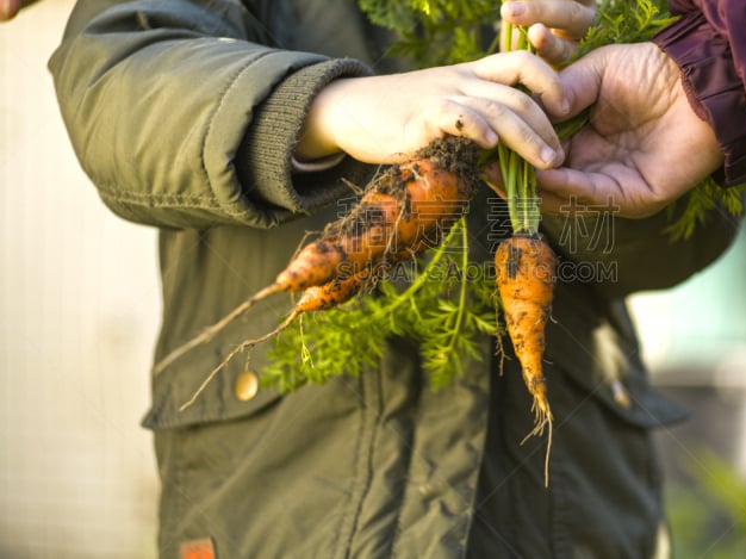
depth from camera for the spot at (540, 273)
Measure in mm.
763 mm.
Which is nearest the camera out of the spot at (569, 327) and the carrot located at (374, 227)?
The carrot located at (374, 227).
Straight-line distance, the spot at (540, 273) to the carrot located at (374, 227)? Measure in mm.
94 mm.
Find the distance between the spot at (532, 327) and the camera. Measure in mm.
768 mm.
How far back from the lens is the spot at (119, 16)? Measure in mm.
784 mm.
